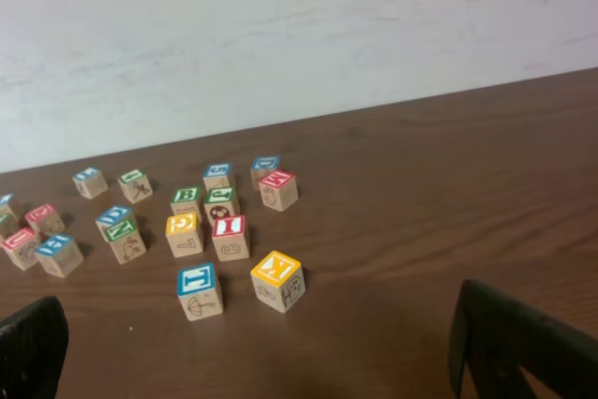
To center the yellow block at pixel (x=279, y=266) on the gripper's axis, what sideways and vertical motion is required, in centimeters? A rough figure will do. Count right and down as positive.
(+2, +11)

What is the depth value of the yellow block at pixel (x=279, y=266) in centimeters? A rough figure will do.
30

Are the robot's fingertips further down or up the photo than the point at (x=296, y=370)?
up

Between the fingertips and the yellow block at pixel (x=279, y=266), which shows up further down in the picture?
the fingertips

